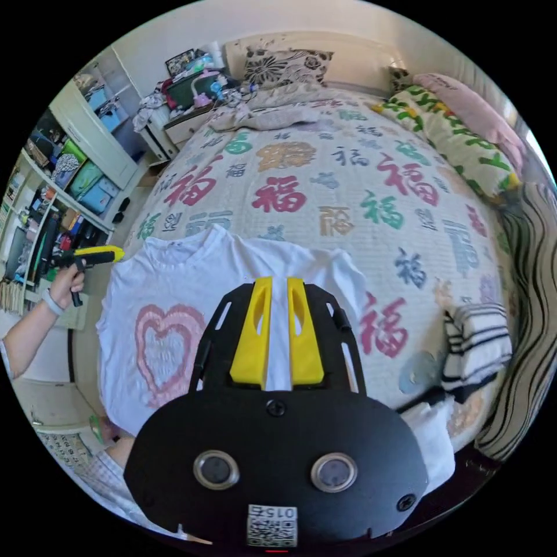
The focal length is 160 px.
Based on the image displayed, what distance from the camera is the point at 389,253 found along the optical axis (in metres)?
0.285

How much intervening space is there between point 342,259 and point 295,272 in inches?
3.76

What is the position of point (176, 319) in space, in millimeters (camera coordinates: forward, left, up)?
(315, 224, -80)

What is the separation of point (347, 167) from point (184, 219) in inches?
19.00

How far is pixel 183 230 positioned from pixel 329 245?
14.73 inches

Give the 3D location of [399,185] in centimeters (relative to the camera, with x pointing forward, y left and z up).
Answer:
(32.8, -34.2, 27.4)

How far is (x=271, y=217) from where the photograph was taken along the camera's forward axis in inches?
13.83

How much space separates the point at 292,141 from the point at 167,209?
0.478m

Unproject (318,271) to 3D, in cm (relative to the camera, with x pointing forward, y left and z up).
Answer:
(30.2, -7.8, 2.4)

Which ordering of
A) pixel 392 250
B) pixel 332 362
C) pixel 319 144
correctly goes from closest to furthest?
1. pixel 332 362
2. pixel 392 250
3. pixel 319 144

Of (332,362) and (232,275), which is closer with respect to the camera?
(332,362)

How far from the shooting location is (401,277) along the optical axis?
271mm

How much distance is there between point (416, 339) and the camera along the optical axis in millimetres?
238

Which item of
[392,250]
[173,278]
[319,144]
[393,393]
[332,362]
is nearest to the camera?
[332,362]

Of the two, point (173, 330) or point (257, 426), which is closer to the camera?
point (257, 426)

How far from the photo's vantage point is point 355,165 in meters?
0.366

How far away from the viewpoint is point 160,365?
0.293 meters

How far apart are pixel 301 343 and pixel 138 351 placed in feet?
1.537

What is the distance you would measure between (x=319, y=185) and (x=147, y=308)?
1.759 feet

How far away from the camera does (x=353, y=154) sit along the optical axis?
1.259 ft

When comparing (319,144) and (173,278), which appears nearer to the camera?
(173,278)

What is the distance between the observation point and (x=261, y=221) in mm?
353

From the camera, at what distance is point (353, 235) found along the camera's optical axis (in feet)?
1.011
